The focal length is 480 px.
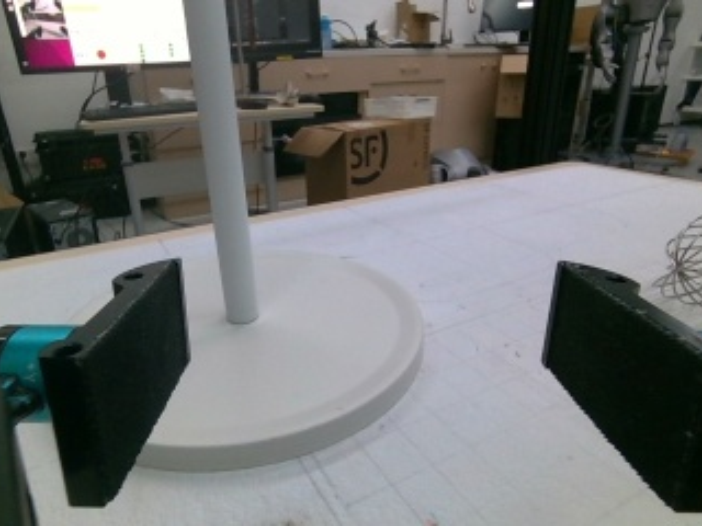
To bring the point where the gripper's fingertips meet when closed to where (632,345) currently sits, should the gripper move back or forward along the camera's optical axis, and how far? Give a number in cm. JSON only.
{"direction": "back", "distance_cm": 3.4}

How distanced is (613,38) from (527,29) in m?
0.557

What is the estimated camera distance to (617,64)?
335.4cm

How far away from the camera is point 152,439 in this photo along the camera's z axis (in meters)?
0.190

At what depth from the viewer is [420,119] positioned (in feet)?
6.920

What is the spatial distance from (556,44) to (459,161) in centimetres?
128.7

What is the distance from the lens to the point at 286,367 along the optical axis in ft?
0.777

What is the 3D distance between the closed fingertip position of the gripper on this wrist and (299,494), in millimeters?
106

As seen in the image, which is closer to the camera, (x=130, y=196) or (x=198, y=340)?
(x=198, y=340)

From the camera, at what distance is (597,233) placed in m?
0.440

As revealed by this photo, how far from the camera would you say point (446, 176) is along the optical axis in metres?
2.654

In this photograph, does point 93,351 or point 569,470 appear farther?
point 569,470

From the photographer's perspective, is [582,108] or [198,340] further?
[582,108]

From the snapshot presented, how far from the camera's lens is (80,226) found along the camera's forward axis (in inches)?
61.40

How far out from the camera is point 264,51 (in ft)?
6.112

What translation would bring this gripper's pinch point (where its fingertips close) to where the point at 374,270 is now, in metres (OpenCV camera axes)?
(0.014, -0.002, 0.229)

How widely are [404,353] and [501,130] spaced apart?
3.325 meters

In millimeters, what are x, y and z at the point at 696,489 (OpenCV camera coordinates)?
(49, 32, 71)

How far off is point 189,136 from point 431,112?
1291 millimetres

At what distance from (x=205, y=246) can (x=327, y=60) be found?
8.395 ft

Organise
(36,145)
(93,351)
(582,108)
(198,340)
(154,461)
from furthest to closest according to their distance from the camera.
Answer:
(582,108) → (36,145) → (198,340) → (154,461) → (93,351)

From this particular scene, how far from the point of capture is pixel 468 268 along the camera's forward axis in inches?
14.65

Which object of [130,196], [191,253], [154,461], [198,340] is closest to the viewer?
[154,461]

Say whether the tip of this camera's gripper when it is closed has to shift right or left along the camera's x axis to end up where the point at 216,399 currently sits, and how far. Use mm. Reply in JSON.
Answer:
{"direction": "left", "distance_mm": 64}

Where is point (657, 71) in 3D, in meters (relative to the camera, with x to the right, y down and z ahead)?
(2.284, -1.439, 3.692)

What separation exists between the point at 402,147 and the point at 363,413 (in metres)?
1.965

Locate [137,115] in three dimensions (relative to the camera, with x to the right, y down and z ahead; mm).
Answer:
(-689, -477, 1488)
